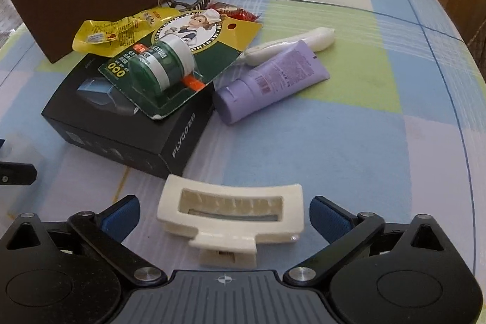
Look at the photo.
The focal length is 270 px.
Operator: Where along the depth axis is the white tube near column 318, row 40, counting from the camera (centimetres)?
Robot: 24.1 centimetres
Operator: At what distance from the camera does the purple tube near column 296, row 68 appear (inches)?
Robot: 8.4 inches
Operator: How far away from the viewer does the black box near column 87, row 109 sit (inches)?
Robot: 6.9 inches
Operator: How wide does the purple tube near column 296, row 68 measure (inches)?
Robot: 1.2 inches
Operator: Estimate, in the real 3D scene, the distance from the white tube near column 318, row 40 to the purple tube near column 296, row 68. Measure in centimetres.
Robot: 5.9 centimetres
